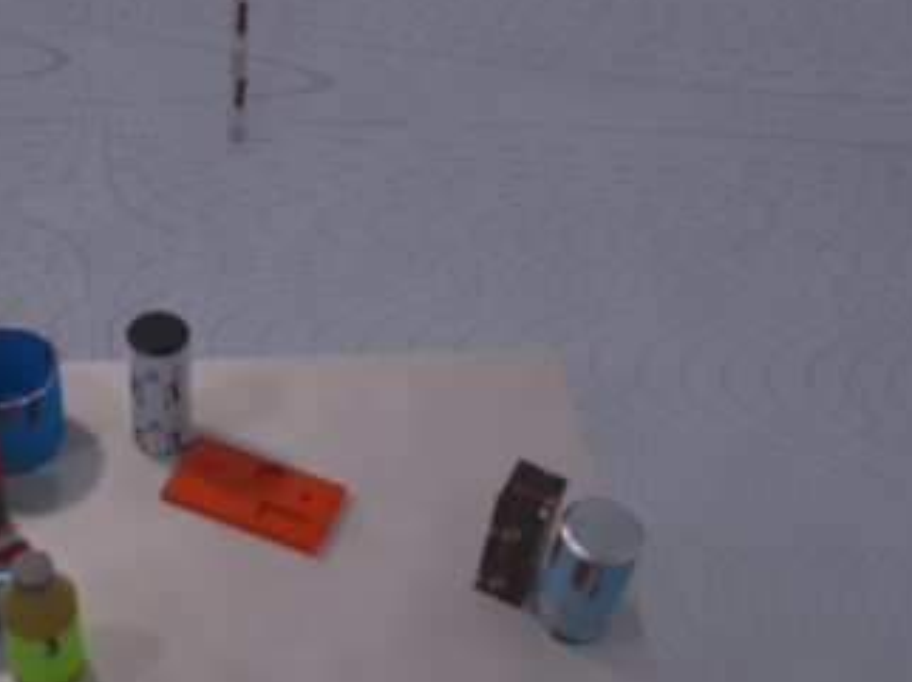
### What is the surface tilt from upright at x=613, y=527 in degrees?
about 90 degrees

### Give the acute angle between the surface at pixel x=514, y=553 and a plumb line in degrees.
about 0 degrees

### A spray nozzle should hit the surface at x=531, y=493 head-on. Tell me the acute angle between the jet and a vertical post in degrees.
about 1 degree

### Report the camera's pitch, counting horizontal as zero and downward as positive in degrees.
about 44 degrees

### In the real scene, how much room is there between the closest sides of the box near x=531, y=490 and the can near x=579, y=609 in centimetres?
about 0.8 cm

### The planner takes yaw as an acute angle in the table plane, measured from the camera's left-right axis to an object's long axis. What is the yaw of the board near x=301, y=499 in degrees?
about 19 degrees

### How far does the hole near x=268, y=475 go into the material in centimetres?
about 0.9 cm

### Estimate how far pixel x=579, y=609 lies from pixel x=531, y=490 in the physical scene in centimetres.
about 10.4 cm

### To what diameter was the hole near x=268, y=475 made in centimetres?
about 2.5 cm

